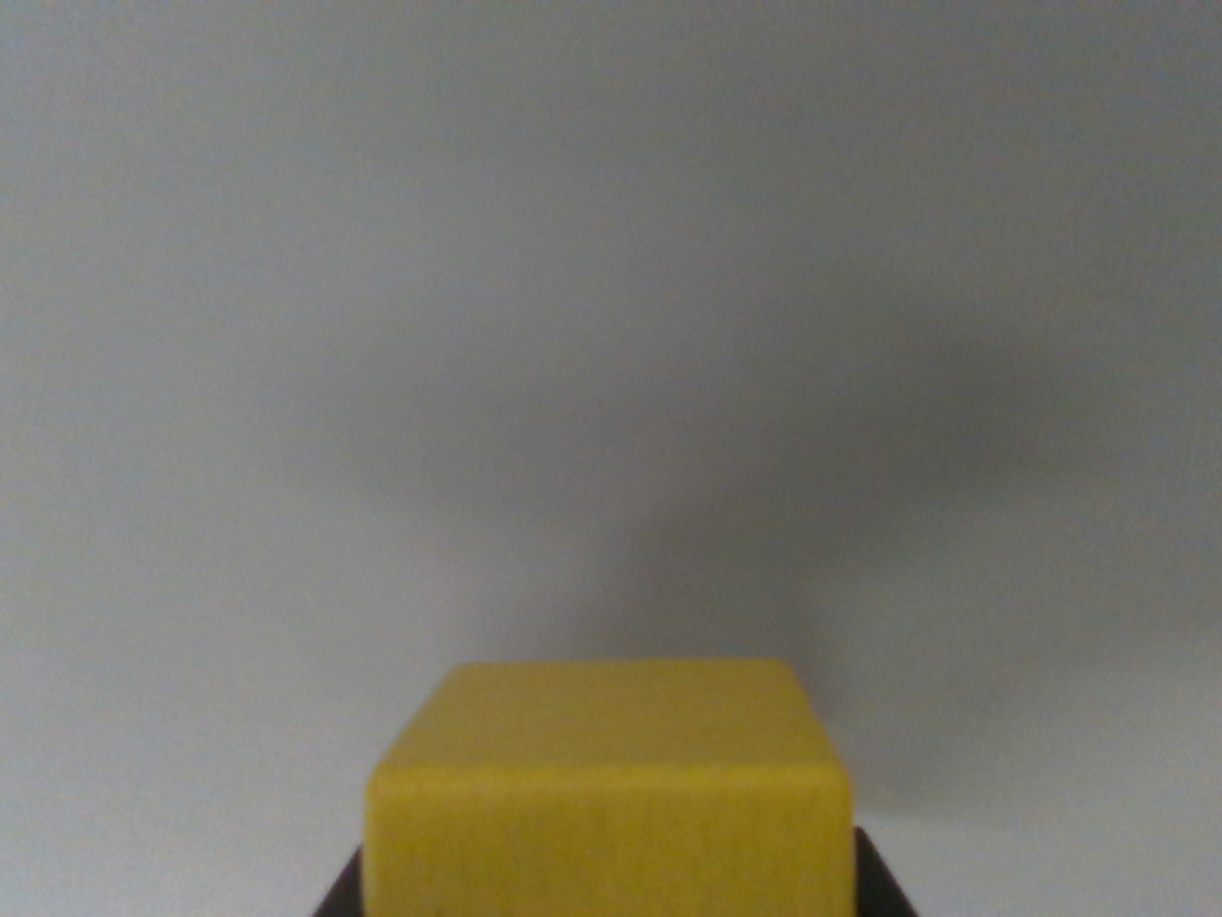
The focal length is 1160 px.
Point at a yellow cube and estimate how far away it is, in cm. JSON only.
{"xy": [669, 788], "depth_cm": 10.4}
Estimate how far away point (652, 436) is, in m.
0.178
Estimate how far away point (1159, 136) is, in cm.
17.0
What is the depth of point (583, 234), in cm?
17.6
